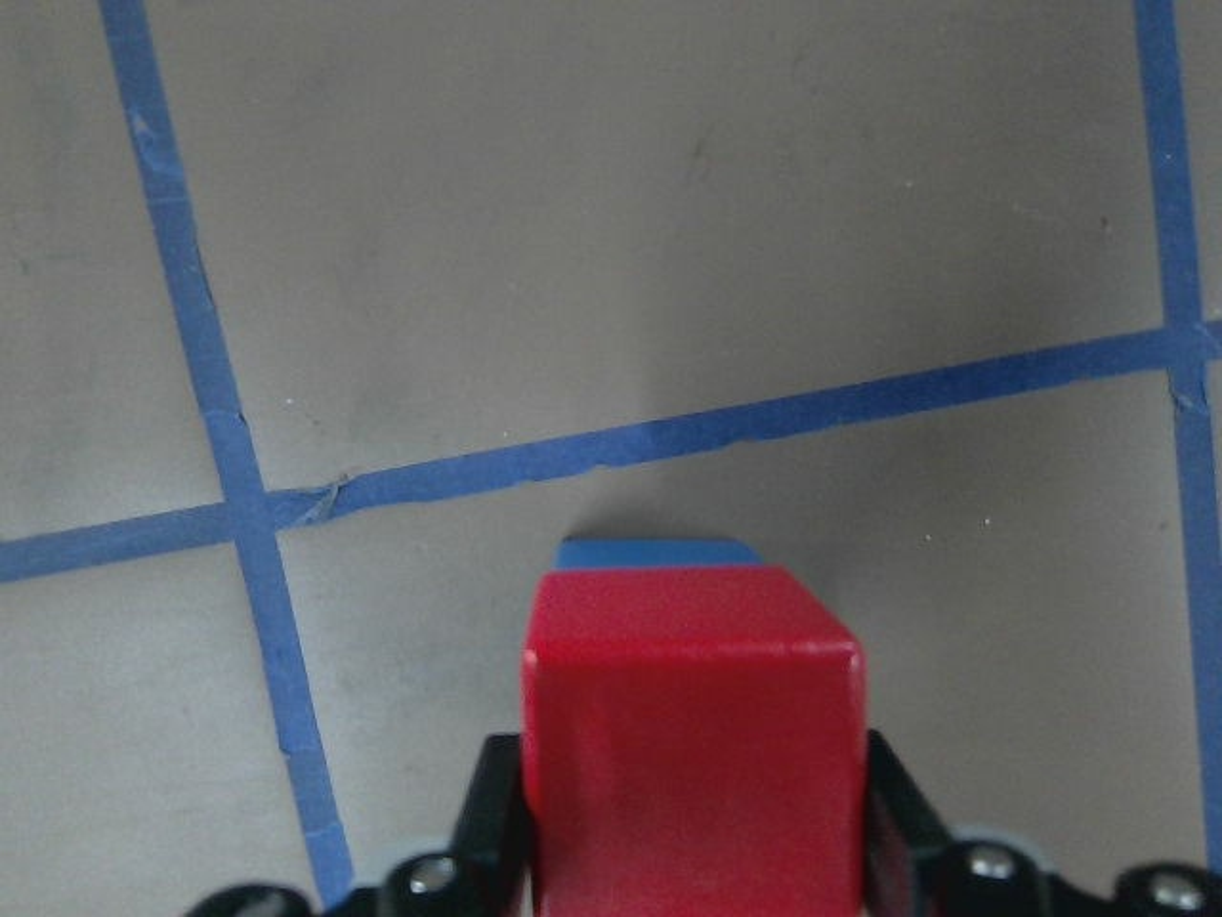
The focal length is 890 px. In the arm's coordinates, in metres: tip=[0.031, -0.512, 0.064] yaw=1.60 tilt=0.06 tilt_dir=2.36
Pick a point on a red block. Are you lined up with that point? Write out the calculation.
Red block: at (694, 740)
Where the gripper would land: (680, 778)
Gap right in the picture ~ 0.000 m
Gap up in the picture ~ 0.016 m
Picture right, in the arm's axes = (cos(yaw), sin(yaw)) = (cos(1.60), sin(1.60)) = (-0.029, 1.000)
Picture up, in the arm's axes = (-sin(yaw), cos(yaw)) = (-1.000, -0.029)
Move = gap right * picture right + gap up * picture up = 0.000 * (-0.029, 1.000) + 0.016 * (-1.000, -0.029) = (-0.016, 0.000) m
Target = tip + move = (0.031, -0.512) + (-0.016, 0.000) = (0.015, -0.512) m
Distance to move = sqrt((-0.016)**2 + 0.000**2) = 0.016 m
Lined up (within 0.02 m)? 0.016 < 0.02, so yes
